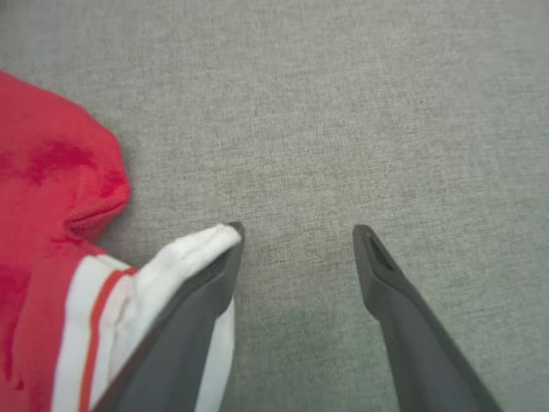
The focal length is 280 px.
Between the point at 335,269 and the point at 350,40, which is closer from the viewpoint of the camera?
the point at 335,269

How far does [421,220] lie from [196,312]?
0.09 m

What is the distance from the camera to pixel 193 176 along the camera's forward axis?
0.12m

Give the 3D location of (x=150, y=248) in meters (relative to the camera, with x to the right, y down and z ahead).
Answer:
(-0.048, 0.016, 0.111)

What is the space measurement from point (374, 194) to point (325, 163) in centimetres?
2.5

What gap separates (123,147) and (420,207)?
0.423ft

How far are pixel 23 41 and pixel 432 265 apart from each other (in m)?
0.22

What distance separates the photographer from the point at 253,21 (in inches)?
5.50

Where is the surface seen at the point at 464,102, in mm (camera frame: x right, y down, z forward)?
(91, -50, 128)

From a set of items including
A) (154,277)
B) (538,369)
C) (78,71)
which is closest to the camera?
(154,277)

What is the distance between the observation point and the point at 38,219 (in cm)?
10.7

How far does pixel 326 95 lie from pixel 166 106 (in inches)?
2.84

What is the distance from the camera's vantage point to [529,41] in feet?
0.46

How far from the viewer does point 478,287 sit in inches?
4.21

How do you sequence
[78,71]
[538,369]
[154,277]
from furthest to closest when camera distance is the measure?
[78,71], [538,369], [154,277]

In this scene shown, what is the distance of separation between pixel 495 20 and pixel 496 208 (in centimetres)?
11.1

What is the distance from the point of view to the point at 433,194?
116 mm

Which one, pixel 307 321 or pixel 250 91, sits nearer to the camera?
pixel 307 321

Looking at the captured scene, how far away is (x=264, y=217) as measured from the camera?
11.3cm

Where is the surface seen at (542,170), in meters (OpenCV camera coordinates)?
(0.120, -0.016, 0.117)

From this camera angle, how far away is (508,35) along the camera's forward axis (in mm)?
141

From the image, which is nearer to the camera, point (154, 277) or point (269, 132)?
point (154, 277)

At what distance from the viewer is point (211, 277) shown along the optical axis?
7.8 cm
